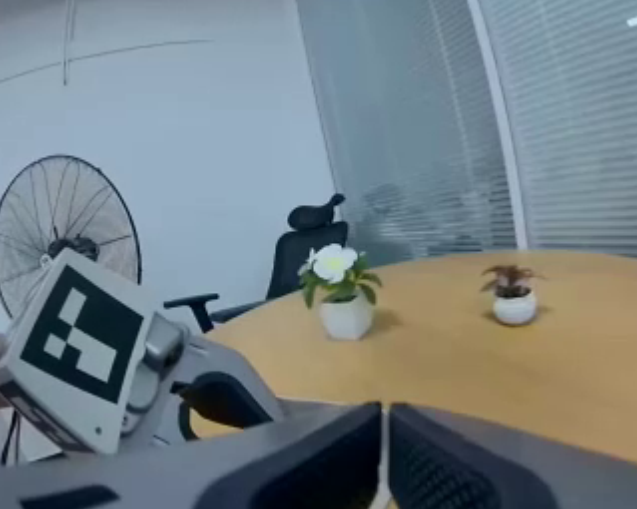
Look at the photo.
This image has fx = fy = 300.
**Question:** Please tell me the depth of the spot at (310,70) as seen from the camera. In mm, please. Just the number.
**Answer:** 1614

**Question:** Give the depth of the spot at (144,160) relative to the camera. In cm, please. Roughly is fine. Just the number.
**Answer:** 154

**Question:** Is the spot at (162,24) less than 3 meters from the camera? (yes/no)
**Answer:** Yes.

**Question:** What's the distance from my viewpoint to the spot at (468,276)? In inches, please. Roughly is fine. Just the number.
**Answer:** 24

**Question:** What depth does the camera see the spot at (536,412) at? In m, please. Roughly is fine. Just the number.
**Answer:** 0.21

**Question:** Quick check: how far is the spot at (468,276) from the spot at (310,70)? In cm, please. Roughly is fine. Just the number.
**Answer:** 155

